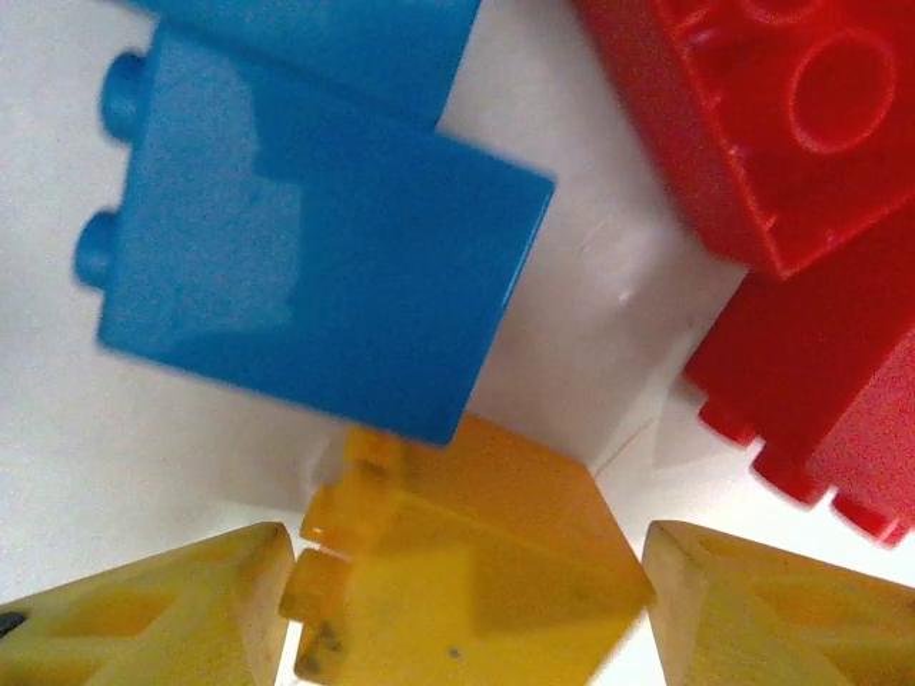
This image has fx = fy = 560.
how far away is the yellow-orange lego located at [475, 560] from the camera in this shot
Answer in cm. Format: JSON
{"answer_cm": 6.7}
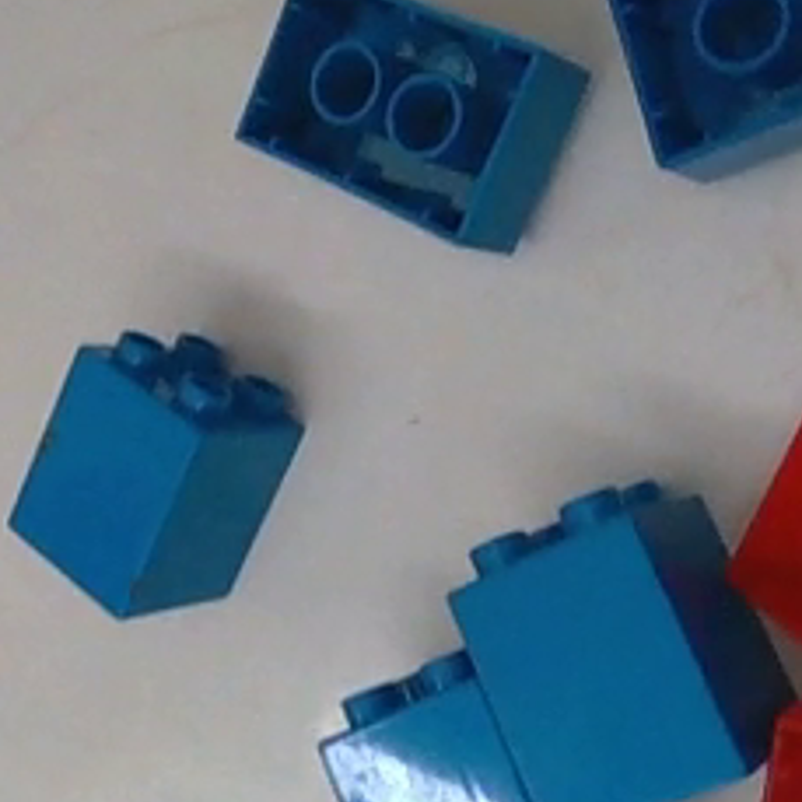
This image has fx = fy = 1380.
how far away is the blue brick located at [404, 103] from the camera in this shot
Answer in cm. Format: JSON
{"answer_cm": 21.6}
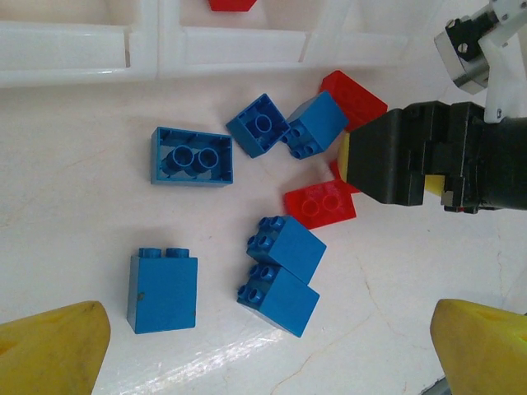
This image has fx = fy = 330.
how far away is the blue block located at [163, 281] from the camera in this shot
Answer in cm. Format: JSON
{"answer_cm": 17.2}
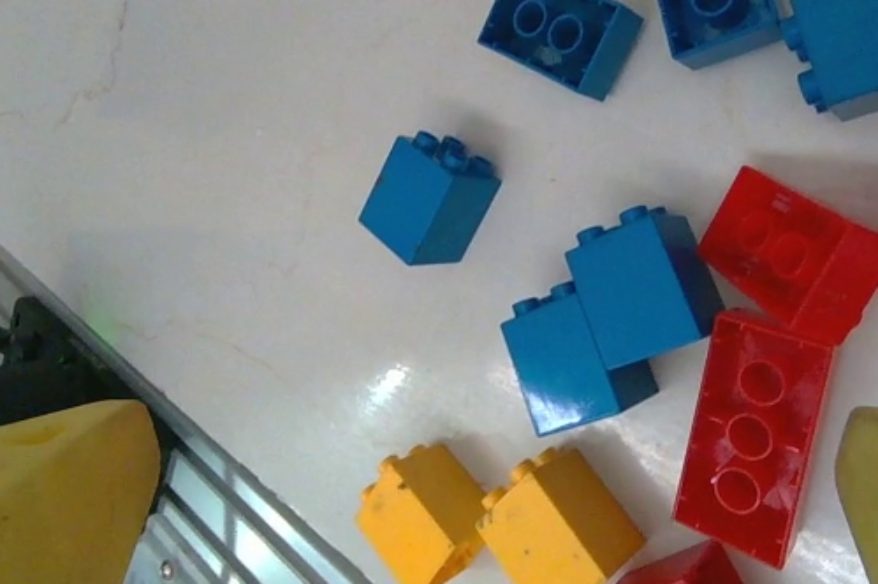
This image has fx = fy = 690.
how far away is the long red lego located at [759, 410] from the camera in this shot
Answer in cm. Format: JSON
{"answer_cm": 19.4}
